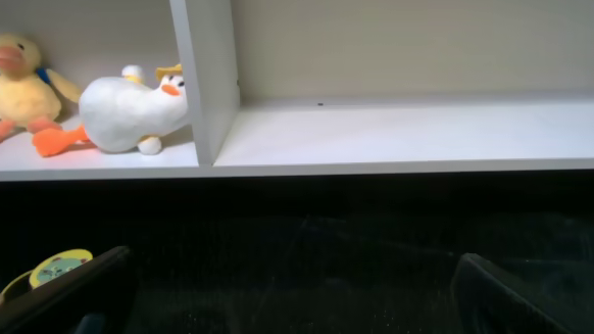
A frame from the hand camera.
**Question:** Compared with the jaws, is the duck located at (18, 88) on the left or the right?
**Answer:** Left

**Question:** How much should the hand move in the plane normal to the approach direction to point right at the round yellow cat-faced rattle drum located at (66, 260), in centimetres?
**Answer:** Left: 22.5 centimetres, down: 17.0 centimetres

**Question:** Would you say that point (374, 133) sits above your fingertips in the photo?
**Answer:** Yes

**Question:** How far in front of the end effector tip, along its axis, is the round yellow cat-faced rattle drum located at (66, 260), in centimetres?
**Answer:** 15.6 centimetres

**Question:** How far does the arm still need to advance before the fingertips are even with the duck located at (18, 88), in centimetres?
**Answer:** 29.2 centimetres

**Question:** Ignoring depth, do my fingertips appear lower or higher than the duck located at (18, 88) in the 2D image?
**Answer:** Lower

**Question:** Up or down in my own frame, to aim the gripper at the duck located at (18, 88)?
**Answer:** Down

